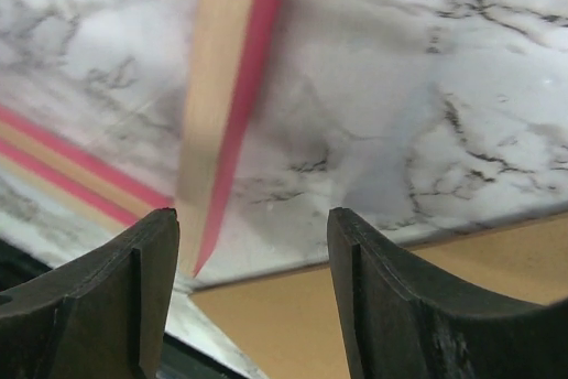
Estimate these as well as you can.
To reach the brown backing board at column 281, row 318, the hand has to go right.
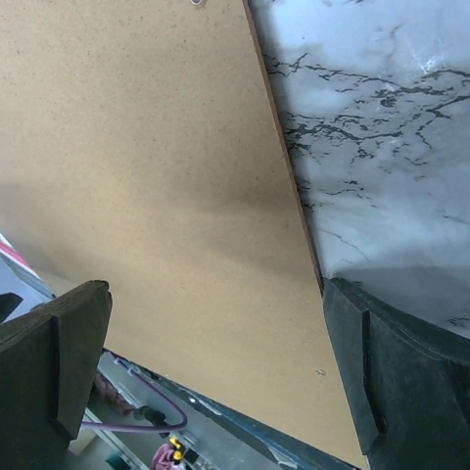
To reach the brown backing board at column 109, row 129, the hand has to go left.
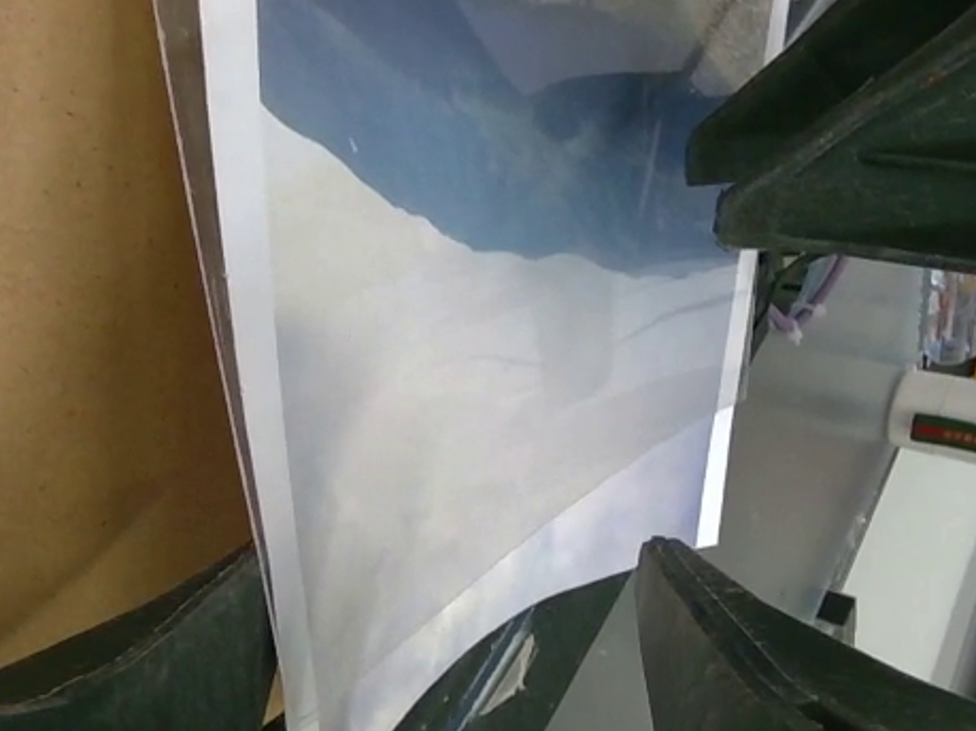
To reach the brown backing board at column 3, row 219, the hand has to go left.
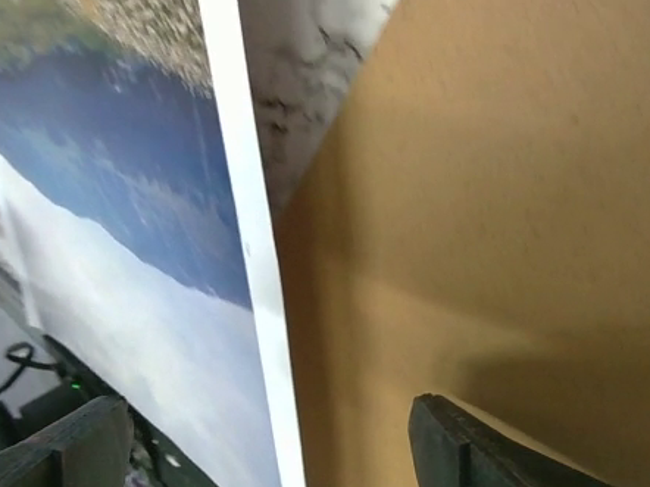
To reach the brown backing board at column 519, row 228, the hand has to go right.
